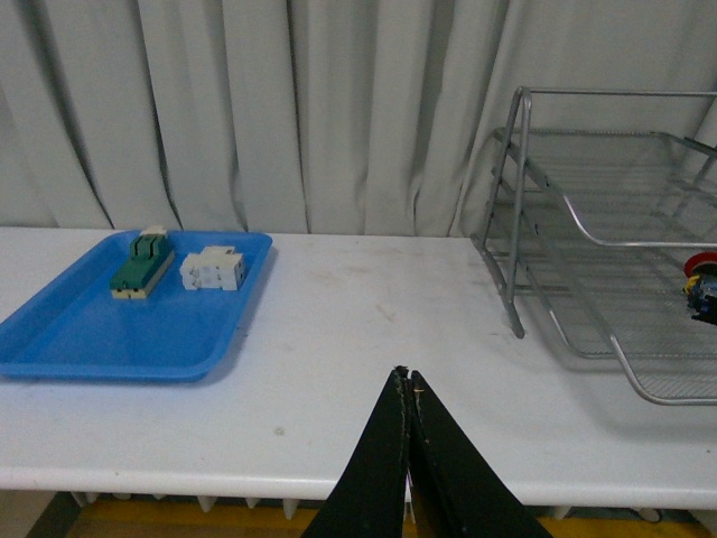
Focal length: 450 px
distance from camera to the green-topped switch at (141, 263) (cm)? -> 61.7 centimetres
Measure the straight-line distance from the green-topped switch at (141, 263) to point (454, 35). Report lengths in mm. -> 520 millimetres
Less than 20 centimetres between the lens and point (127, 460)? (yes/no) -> no
